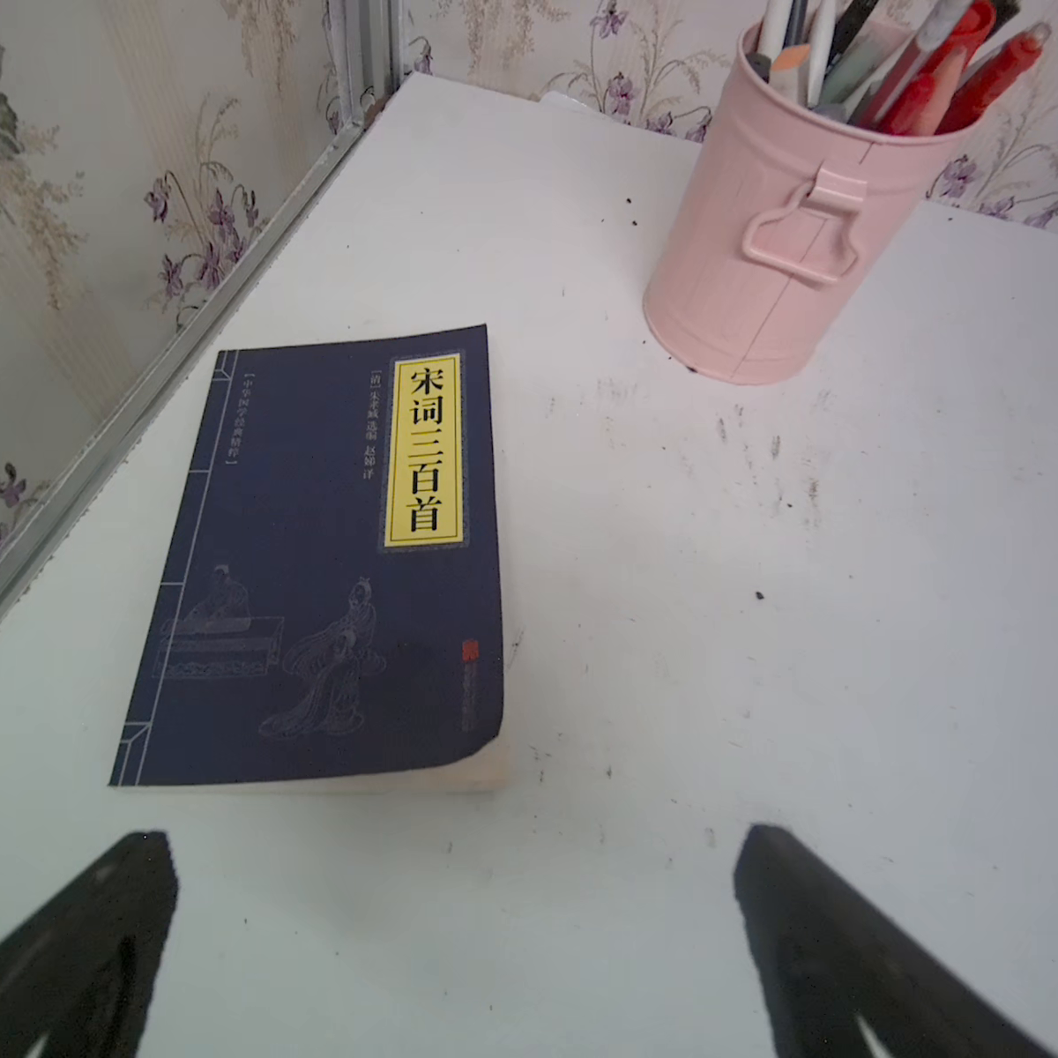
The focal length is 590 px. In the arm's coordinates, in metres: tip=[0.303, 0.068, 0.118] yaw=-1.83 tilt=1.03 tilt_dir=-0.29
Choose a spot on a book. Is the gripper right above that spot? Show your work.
Book: at (337, 548)
Where the gripper would land: (441, 886)
Offset right in the image ~ -0.042 m
Offset up in the image ~ 0.106 m
Image right, in the arm's axes = (cos(yaw), sin(yaw)) = (cos(-1.83), sin(-1.83)) = (-0.256, -0.967)
Image up, in the arm's axes = (-sin(yaw), cos(yaw)) = (0.967, -0.256)
Move = offset right * image right + offset up * image up = -0.042 * (-0.256, -0.967) + 0.106 * (0.967, -0.256) = (0.113, 0.013) m
Goal = tip + move = (0.303, 0.068) + (0.113, 0.013) = (0.416, 0.081) m
Distance to move = sqrt(0.113**2 + 0.013**2) = 0.114 m
Lined up (within 0.02 m)? 0.114 >= 0.02, so no
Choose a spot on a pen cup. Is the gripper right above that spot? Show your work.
Pen cup: at (776, 229)
Where the gripper would land: (441, 886)
Offset right in the image ~ 0.126 m
Offset up in the image ~ 0.205 m
Image right, in the arm's axes = (cos(yaw), sin(yaw)) = (cos(-1.83), sin(-1.83)) = (-0.256, -0.967)
Image up, in the arm's axes = (-sin(yaw), cos(yaw)) = (0.967, -0.256)
Move = offset right * image right + offset up * image up = 0.126 * (-0.256, -0.967) + 0.205 * (0.967, -0.256) = (0.166, -0.174) m
Goal = tip + move = (0.303, 0.068) + (0.166, -0.174) = (0.469, -0.106) m
Distance to move = sqrt(0.166**2 + (-0.174)**2) = 0.240 m
Lined up (within 0.02 m)? 0.240 >= 0.02, so no
